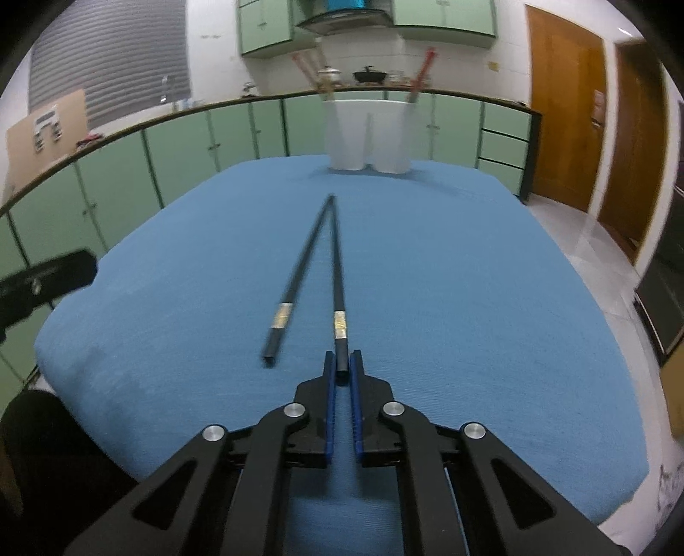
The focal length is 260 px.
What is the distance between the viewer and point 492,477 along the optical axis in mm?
45

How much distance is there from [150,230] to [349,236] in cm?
29.6

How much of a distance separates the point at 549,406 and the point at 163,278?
30.5 cm

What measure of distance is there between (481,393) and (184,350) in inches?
6.79

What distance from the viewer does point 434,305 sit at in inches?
6.41

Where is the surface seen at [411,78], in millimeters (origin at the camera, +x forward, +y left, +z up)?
(1556, -566, 1736)

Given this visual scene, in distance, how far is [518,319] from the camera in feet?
0.485

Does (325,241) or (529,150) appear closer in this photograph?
(325,241)

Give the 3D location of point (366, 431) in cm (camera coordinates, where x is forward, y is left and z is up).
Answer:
(7.2, -0.7, -4.3)

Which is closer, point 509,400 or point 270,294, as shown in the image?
point 509,400

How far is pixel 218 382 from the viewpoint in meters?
0.124

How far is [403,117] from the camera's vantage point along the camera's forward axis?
13.03 inches

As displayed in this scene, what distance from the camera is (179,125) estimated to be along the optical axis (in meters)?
1.119

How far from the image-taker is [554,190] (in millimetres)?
1826

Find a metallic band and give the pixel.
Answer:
[340, 325]

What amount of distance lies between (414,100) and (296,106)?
2132mm

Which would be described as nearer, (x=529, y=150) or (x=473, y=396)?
(x=473, y=396)

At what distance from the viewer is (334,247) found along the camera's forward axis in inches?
8.65
